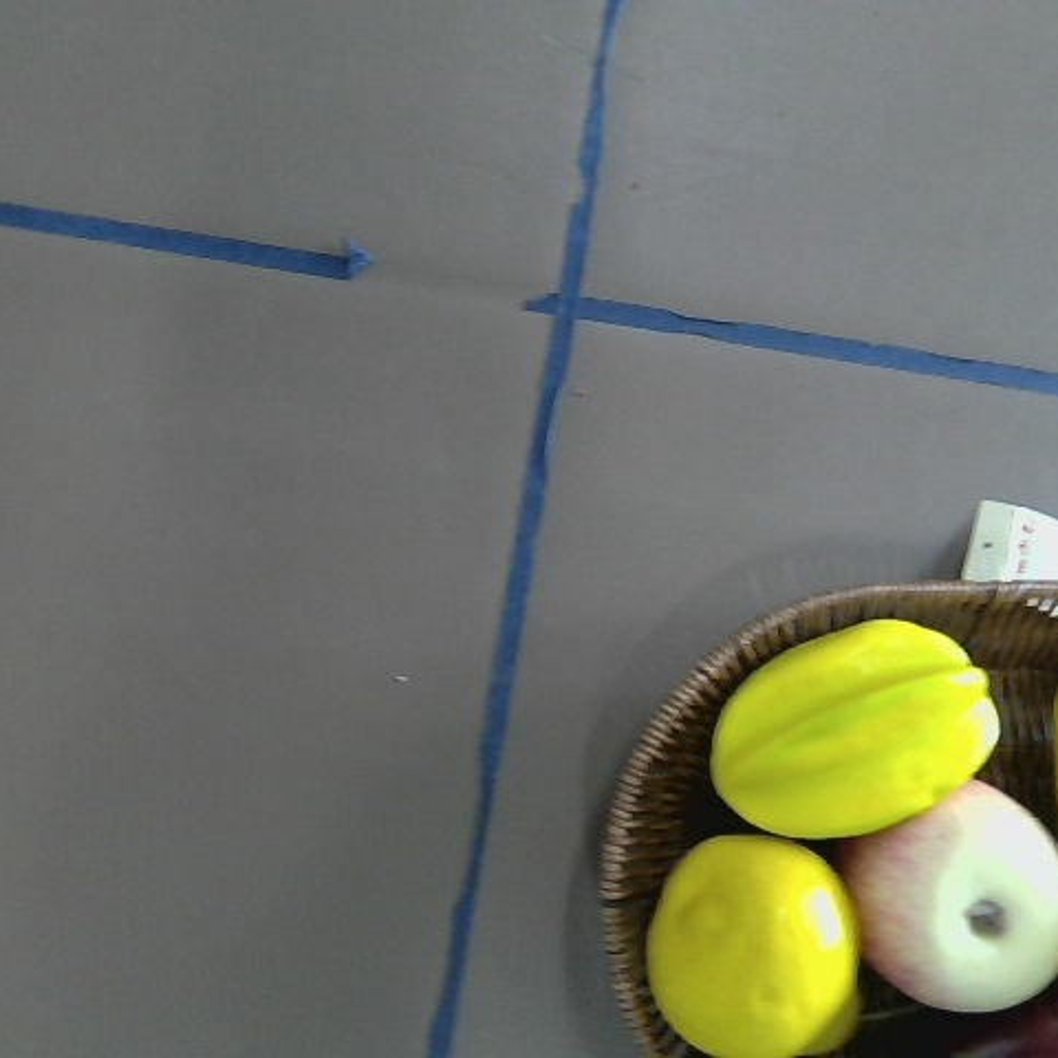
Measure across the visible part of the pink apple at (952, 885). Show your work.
Real size: about 7.0 cm
Opposite edges: (919, 816), (1011, 1006)
Size in the image = sqrt((1011 - 919)^2 + (1006 - 816)^2) = 211 px
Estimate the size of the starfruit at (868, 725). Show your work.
Real size: about 10.3 cm
Opposite edges: (716, 781), (987, 682)
Size in the image = sqrt((987 - 716)^2 + (781 - 682)^2) = 289 px
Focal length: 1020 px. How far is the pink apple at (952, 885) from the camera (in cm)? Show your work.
Depth = focal length * real size / size in the image = 1020 * 7.0 / 211 = 33.8 cm
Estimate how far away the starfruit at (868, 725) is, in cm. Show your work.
Depth = focal length * real size / size in the image = 1020 * 10.3 / 289 = 36.4 cm
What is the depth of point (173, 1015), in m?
0.407
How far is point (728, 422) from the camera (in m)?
0.439
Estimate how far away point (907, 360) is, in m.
0.445
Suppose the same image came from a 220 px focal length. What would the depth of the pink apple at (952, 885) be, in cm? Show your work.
Depth = focal length * real size / size in the image = 220 * 7.0 / 211 = 7.3 cm
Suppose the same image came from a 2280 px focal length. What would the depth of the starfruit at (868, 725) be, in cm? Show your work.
Depth = focal length * real size / size in the image = 2280 * 10.3 / 289 = 81.3 cm
